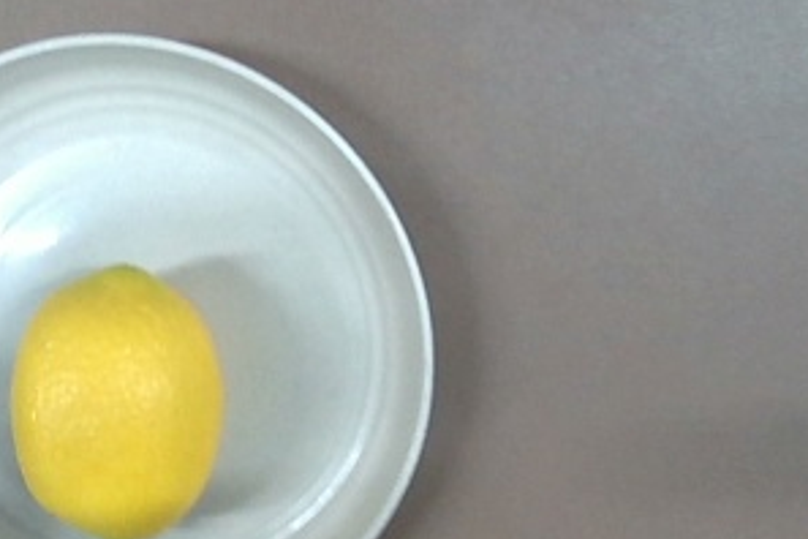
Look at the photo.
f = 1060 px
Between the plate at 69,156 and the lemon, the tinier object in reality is the lemon.
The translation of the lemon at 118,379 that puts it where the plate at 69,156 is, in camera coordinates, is 24 mm left, 71 mm up and 42 mm forward.
